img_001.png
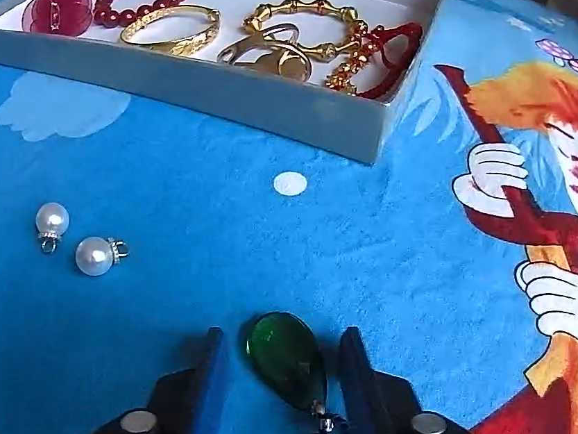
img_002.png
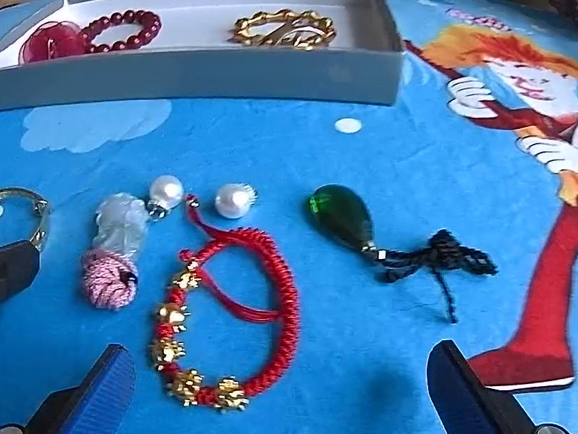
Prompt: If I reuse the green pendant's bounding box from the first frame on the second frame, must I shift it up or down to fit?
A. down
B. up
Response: B

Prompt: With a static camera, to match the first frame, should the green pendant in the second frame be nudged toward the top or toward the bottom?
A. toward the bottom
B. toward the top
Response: A

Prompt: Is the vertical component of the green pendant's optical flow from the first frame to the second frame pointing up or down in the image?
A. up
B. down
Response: A

